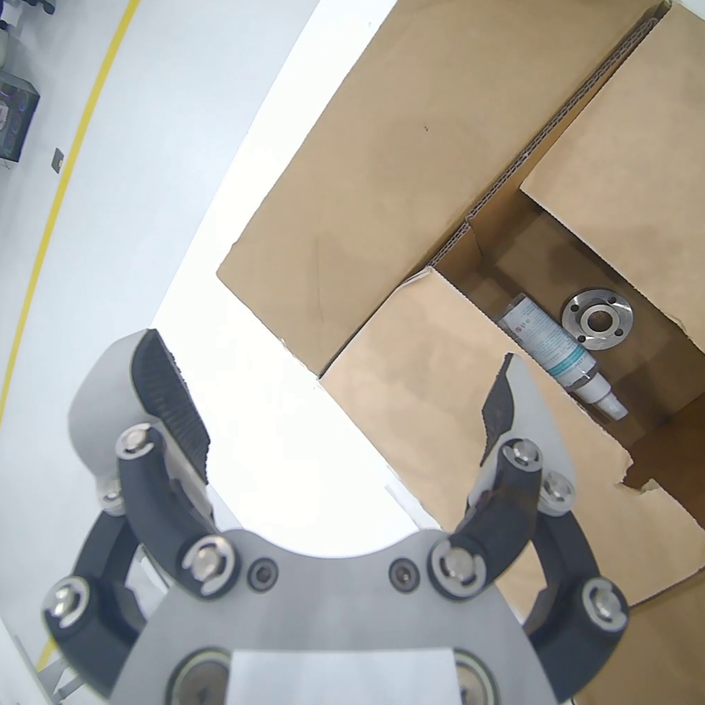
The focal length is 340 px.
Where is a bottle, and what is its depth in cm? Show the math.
Location: (525, 322)
Endpoints: (509, 306), (624, 416)
Apparent size = √((624 - 509)² + (416 - 306)²) = 159 px
Real size ≈ 15.2 cm
Depth = focal length · real size / apparent size = 340 · 15.2 / 159 = 32.5 cm
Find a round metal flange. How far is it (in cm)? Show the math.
Location: (596, 317)
Endpoints: (576, 295), (622, 341)
Apparent size = √((622 - 576)² + (341 - 295)²) = 65 px
Real size ≈ 5.9 cm
Depth = focal length · real size / apparent size = 340 · 5.9 / 65 = 30.9 cm
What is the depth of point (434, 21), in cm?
19.0
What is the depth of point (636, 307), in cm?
29.1
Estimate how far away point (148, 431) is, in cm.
7.8
